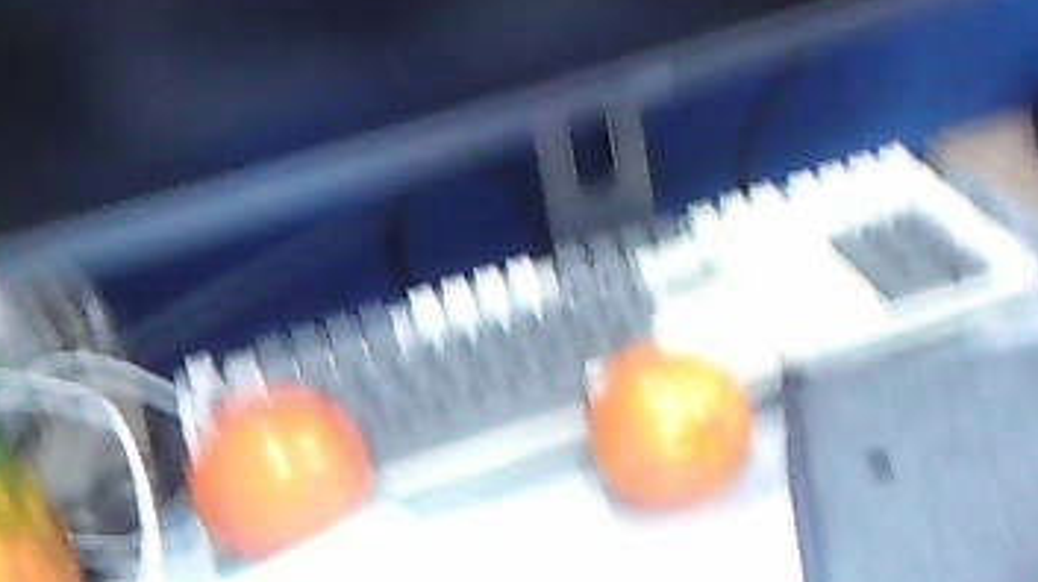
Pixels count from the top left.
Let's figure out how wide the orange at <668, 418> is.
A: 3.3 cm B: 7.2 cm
B

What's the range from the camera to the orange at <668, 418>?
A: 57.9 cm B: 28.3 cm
A

